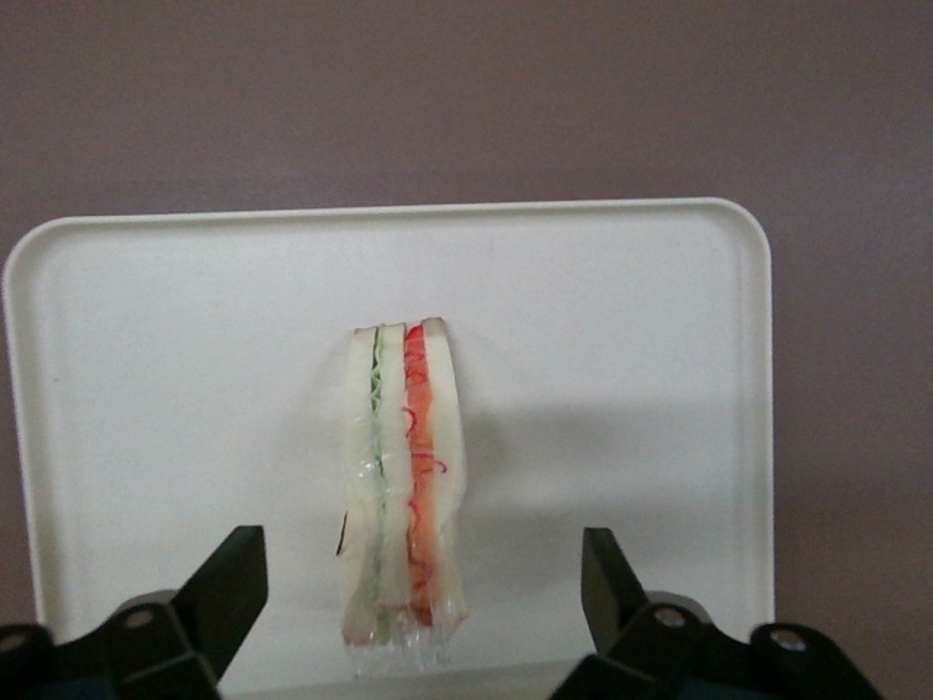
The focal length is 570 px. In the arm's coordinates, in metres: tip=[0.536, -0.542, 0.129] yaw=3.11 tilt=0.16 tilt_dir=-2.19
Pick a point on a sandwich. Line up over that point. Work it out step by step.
Sandwich: pixel (401, 489)
Going straight down, the gripper lands at: (425, 484)
Gap right in the image: about -0.009 m
Gap up in the image: about -0.001 m
Image right, in the arm's axes = (cos(yaw), sin(yaw)) = (cos(3.11), sin(3.11)) = (-1.000, 0.032)
Image up, in the arm's axes = (-sin(yaw), cos(yaw)) = (-0.032, -1.000)
Move = gap right * image right + gap up * image up = -0.009 * (-1.000, 0.032) + (-0.001) * (-0.032, -1.000) = (0.009, 0.001) m
Target = tip + move = (0.536, -0.542) + (0.009, 0.001) = (0.545, -0.541) m
Length of the move = sqrt(0.009^2 + 0.001^2) = 0.009 m
Lined up before the move (within 0.02 m)? 0.009 < 0.02, so yes
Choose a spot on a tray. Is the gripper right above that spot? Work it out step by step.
Tray: pixel (613, 336)
Going straight down, the gripper lands at: (425, 484)
Gap right in the image: about 0.101 m
Gap up in the image: about 0.058 m
Image right, in the arm's axes = (cos(yaw), sin(yaw)) = (cos(3.11), sin(3.11)) = (-1.000, 0.032)
Image up, in the arm's axes = (-sin(yaw), cos(yaw)) = (-0.032, -1.000)
Move = gap right * image right + gap up * image up = 0.101 * (-1.000, 0.032) + 0.058 * (-0.032, -1.000) = (-0.103, -0.055) m
Target = tip + move = (0.536, -0.542) + (-0.103, -0.055) = (0.433, -0.597) m
Length of the move = sqrt((-0.103)^2 + (-0.055)^2) = 0.117 m
Lined up (within 0.02 m)? 0.117 >= 0.02, so no
